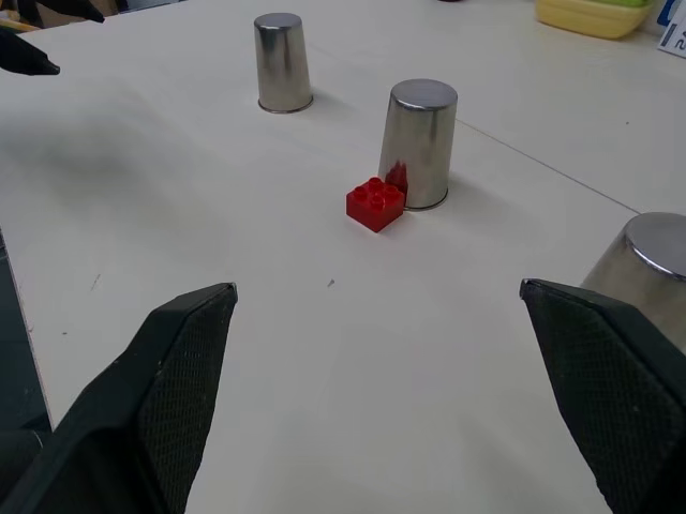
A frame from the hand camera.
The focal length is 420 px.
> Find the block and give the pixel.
(x=375, y=203)
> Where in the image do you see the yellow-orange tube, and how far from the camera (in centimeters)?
I don't see any yellow-orange tube in this image.
